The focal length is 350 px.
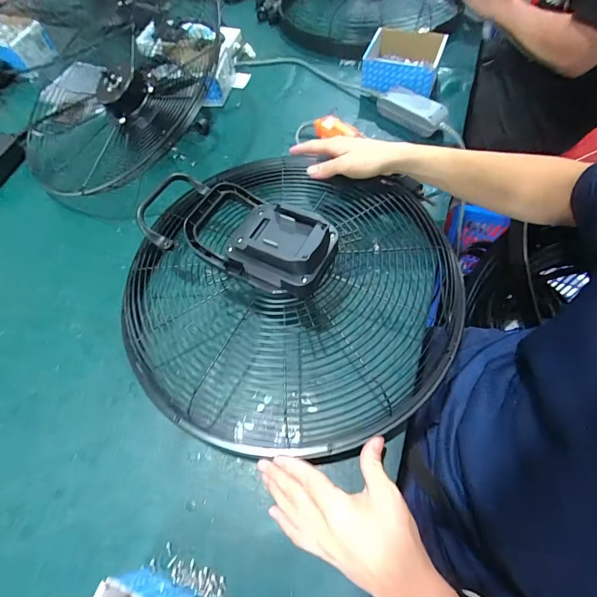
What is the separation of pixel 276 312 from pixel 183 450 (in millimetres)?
194

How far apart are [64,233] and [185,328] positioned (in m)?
0.302

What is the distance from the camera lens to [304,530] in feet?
1.062

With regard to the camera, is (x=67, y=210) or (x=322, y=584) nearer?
(x=322, y=584)

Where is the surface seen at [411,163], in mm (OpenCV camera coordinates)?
(148, -178, 454)

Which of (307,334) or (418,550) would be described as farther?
(307,334)

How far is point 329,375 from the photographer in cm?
42.7

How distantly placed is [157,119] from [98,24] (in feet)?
1.046

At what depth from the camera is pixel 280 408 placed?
0.414 metres

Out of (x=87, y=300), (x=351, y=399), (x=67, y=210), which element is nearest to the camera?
(x=351, y=399)

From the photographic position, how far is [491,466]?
373mm

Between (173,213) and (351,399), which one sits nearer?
(351,399)

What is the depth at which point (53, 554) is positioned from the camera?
35.6cm

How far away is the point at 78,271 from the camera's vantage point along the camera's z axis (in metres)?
0.535

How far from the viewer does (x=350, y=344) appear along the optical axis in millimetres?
449

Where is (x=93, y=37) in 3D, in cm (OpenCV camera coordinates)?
(-46.7, -59.5, 77.2)

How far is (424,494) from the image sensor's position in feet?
1.386

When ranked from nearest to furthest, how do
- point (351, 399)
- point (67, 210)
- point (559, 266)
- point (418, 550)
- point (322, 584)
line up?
1. point (418, 550)
2. point (322, 584)
3. point (351, 399)
4. point (67, 210)
5. point (559, 266)

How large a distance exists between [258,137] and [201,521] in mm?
599

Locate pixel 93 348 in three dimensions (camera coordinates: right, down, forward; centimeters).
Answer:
(-27.4, 6.6, 45.9)

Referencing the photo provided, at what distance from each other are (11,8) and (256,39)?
54.6 centimetres

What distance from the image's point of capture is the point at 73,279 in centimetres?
52.7

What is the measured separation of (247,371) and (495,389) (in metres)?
0.307
